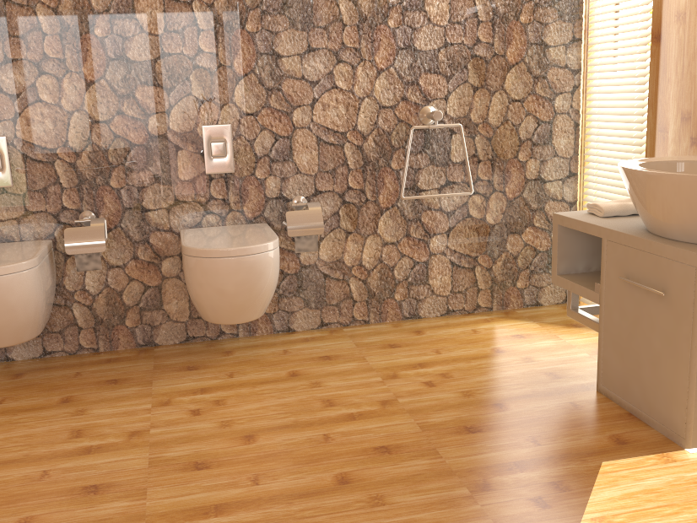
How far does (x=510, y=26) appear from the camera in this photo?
10.7ft

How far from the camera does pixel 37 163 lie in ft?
9.61

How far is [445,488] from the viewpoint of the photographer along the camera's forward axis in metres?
1.99

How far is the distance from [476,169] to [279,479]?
1.82 metres

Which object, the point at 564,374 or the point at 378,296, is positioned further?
the point at 378,296

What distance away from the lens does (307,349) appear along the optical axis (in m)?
3.12

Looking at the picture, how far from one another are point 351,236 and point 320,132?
1.56ft

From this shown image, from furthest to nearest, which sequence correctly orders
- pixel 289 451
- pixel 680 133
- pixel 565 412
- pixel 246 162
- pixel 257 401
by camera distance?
pixel 246 162
pixel 680 133
pixel 257 401
pixel 565 412
pixel 289 451

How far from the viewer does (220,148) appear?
3076 millimetres

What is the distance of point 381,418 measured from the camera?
2429mm

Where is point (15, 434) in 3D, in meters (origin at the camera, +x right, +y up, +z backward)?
(-1.08, -0.56, -2.39)

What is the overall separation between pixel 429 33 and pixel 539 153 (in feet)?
2.43

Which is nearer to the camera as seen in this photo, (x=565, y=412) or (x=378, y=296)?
(x=565, y=412)

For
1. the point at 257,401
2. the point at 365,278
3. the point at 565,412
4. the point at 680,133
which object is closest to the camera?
the point at 565,412

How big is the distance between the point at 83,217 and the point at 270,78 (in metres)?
0.95

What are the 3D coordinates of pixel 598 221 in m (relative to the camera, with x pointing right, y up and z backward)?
(0.85, 0.14, -2.58)

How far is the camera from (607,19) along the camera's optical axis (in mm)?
3204

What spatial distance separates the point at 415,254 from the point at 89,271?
142 cm

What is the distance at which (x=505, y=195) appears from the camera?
3.43m

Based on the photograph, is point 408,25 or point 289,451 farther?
point 408,25

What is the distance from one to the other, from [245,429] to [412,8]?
1.88 m

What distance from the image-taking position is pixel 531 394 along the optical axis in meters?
2.59

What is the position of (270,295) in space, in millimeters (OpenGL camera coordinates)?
(-304, -133, -2897)
